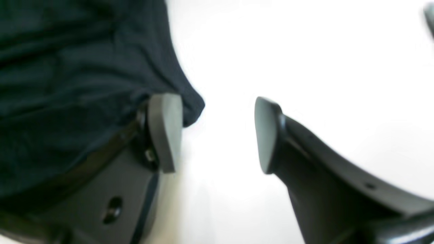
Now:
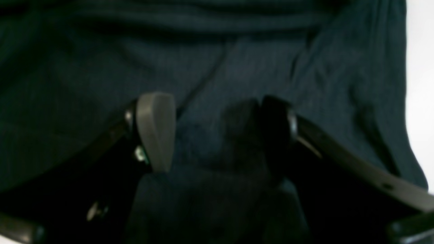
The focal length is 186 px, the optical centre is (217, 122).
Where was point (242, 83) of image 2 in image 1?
[72, 87]
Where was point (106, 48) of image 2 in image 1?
out of view
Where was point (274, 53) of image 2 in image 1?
[93, 66]
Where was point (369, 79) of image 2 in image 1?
[152, 71]
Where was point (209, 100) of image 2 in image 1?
[50, 102]
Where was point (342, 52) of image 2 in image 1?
[135, 59]
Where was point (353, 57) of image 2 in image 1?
[141, 60]
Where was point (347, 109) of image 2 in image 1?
[141, 89]
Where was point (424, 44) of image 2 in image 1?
[188, 46]
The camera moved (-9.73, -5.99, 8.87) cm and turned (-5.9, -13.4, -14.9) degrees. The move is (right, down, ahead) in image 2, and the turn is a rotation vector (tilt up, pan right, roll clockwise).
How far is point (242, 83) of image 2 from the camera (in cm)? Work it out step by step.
In image 1: (72, 87)
Lens distortion: small
Without the rotation = (72, 87) rotated by (5.9, 13.4, 14.9) degrees = (143, 45)
Disparity in x = 143 - 242 = -99 px
Pixels from centre = 143 - 217 = -74 px
Depth = (focal length * move right - pixels from centre * move ahead) / disparity = (186 * (-9.73) - (-74) * 8.87) / (-99) = (-1809.78 - (-656.38)) / (-99) = -1153.4 / (-99) = 11.7 cm
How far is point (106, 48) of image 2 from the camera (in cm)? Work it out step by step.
In image 1: out of view, so can't triangulate
Depth ≈ 11.9 cm
